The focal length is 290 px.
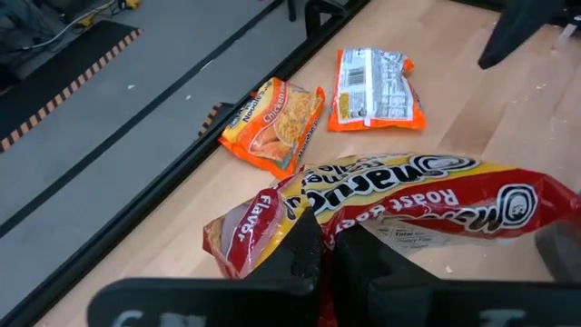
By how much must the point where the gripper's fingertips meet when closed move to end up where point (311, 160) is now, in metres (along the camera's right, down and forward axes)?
(0.014, -0.027, 0.270)

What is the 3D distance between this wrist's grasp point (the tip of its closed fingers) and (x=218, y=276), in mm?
244

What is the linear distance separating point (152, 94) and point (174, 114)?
0.882 ft

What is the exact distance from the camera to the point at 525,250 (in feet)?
0.956

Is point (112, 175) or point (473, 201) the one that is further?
point (112, 175)

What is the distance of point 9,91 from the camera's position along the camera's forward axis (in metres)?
1.966

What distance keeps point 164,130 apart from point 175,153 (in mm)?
199

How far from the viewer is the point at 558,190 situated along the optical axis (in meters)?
0.094

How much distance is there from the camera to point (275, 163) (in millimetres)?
367

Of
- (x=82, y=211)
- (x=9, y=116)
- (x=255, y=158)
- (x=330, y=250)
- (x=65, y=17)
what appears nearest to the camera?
(x=330, y=250)

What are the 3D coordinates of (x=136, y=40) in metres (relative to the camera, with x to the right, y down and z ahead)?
(-1.133, -0.911, 2.108)

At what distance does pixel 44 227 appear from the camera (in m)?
1.377

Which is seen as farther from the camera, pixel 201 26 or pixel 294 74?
pixel 201 26

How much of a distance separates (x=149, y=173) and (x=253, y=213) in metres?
1.512

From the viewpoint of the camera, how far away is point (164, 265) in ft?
1.078

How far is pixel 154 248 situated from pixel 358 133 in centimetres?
28.9

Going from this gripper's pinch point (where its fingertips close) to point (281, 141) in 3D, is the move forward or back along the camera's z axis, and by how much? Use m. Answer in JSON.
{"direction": "forward", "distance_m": 0.261}

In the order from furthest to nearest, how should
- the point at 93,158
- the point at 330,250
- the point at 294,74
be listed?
the point at 93,158, the point at 294,74, the point at 330,250

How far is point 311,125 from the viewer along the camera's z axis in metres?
0.399

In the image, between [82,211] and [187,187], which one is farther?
[82,211]

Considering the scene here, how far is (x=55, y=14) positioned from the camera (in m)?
2.397

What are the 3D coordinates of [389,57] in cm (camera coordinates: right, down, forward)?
(13.8, -15.5, 41.8)

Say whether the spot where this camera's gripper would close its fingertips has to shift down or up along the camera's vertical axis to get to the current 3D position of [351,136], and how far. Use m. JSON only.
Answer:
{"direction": "up", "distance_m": 0.059}

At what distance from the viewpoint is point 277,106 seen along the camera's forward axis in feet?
1.246

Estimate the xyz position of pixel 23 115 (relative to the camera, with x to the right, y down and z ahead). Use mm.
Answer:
(-1684, -315, 1814)

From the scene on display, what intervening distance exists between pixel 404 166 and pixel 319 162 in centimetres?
27.4

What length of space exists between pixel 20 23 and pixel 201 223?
3031 mm
